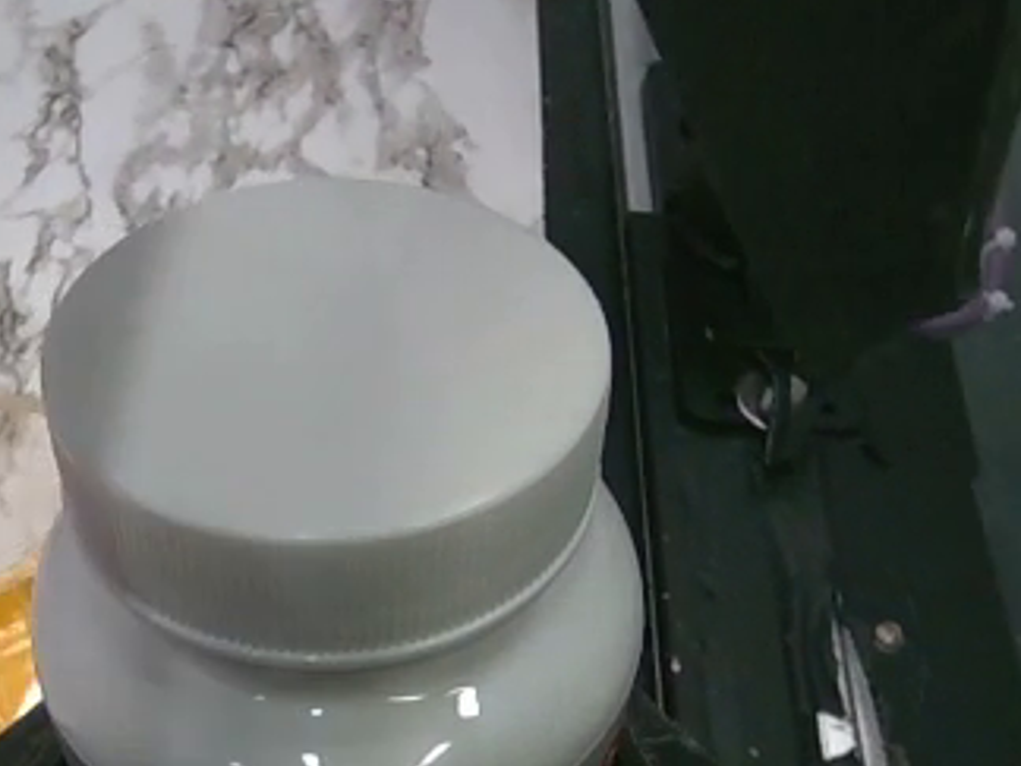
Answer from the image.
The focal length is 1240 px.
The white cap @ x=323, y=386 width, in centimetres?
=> roughly 3.5 centimetres
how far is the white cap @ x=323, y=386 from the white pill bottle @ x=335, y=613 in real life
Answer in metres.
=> roughly 0.015 metres
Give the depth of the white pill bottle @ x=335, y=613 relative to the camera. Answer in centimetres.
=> roughly 7.5 centimetres
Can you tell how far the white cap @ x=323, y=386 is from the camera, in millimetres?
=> roughly 79 millimetres
